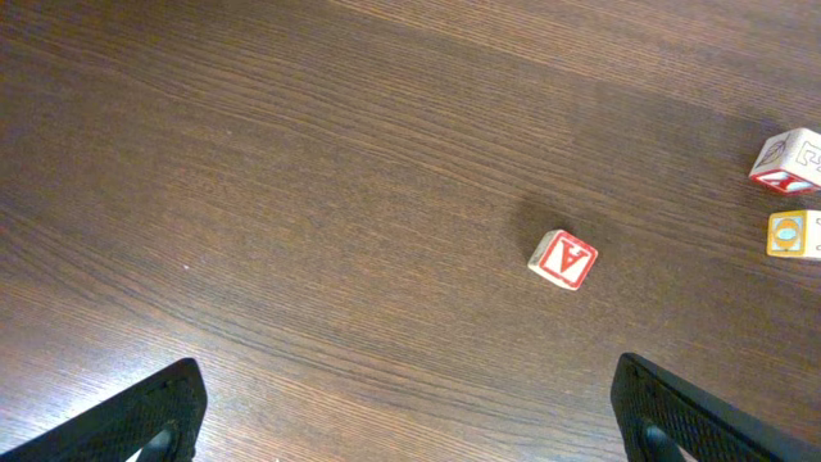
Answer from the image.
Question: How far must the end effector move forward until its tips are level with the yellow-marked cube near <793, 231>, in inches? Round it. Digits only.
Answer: 7

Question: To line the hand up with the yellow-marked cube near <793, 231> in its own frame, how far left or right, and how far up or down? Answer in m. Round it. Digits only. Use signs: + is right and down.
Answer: (0.25, 0.05)

